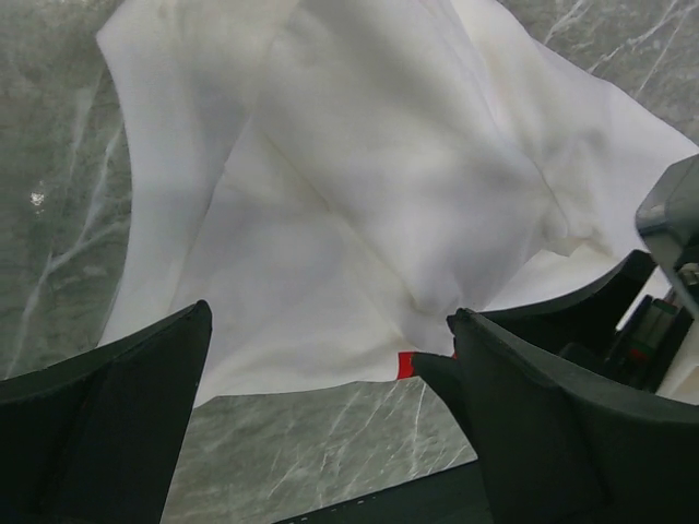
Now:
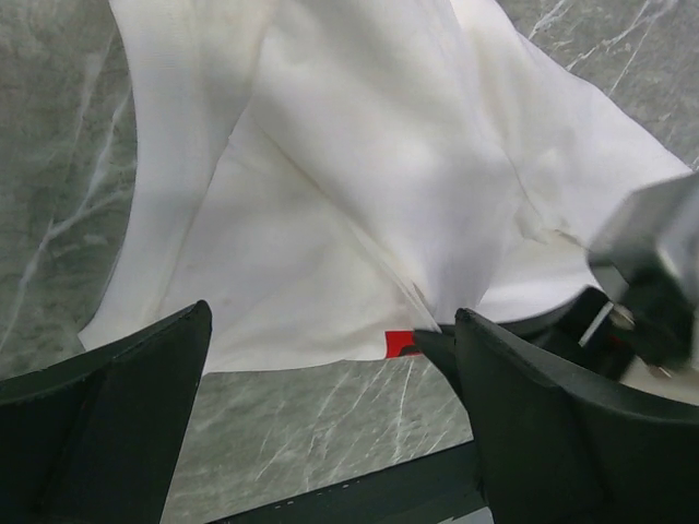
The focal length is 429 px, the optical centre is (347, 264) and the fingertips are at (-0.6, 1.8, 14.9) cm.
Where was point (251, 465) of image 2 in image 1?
[262, 483]
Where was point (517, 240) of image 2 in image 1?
[539, 246]
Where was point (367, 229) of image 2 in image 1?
[374, 244]
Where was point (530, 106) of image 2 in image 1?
[548, 112]
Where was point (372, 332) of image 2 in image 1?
[383, 354]
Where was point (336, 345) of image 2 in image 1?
[346, 367]
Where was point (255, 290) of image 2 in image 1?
[259, 314]
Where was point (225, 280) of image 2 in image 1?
[228, 304]
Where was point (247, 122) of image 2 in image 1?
[248, 138]
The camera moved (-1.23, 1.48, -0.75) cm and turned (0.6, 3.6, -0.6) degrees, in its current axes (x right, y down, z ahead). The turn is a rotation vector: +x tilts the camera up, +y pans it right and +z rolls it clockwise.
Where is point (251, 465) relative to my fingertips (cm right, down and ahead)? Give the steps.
Match in image 1: (262, 483)
Lens distortion: small
Without the rotation = (262, 483) rotated by (-0.6, -3.6, 0.6) degrees = (231, 491)
Disparity in y = 491 - 465 = 26 px
Pixels from centre = 491 - 264 = 227 px
Depth = (focal length * move down - pixels from centre * move ahead) / disparity = (429 * 1.48 - 227 * (-0.75)) / 26 = (634.92 - (-170.25)) / 26 = 805.17 / 26 = 31.0 cm
Right of the camera ~ -7.0 cm
Down from the camera ~ 14.7 cm
From the fingertips = (right, down, depth) - fingertips = (-7.0, 14.7, 31.0) - (-0.6, 1.8, 14.9) = (-6.4, 12.9, 16.1) cm
Between the fingers? no
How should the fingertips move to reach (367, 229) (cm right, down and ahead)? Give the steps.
Match in image 1: (374, 244)
Lens distortion: small
Without the rotation = (374, 244) rotated by (-0.6, -3.6, 0.6) degrees = (347, 249)
Disparity in x = 347 - 367 = -20 px
Pixels from centre = 347 - 347 = 0 px
Depth = (focal length * move right - pixels from centre * move ahead) / disparity = (429 * (-1.23) - 0 * (-0.75)) / (-20) = (-527.67 - 0) / (-20) = -527.67 / (-20) = 26.4 cm
Right of the camera = (x - centre x) * depth / focal length = (367 - 347) * 26.4 / 429 = 1.2 cm
Down from the camera = (y - centre y) * depth / focal length = (229 - 264) * 26.4 / 429 = -2.2 cm
From the fingertips = (right, down, depth) - fingertips = (1.2, -2.2, 26.4) - (-0.6, 1.8, 14.9) = (1.8, -4.0, 11.5) cm
Between the fingers? no
